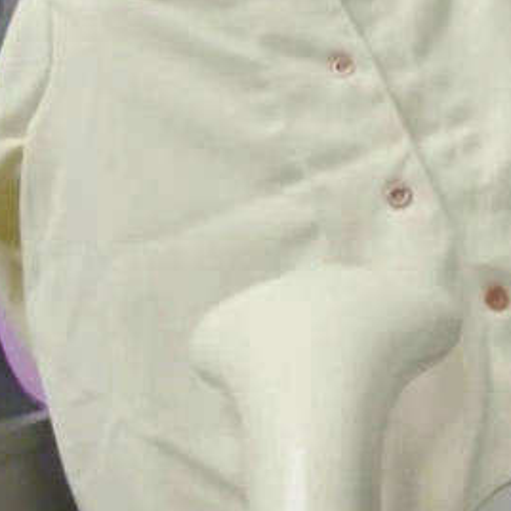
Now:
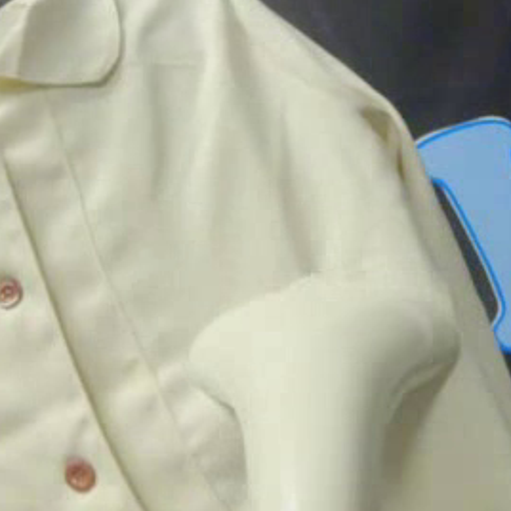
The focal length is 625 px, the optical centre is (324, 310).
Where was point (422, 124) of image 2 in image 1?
out of view
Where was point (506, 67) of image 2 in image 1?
out of view
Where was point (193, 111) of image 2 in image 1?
out of view
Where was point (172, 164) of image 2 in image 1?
[460, 5]
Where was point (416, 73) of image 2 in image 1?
out of view
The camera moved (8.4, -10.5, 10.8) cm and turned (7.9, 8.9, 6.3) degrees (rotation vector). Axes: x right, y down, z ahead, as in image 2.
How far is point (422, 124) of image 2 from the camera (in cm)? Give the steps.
In image 1: out of view, so can't triangulate
Estimated depth ≈ 72.2 cm
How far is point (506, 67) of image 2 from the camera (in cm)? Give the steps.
In image 1: out of view, so can't triangulate
Estimated depth ≈ 76.0 cm
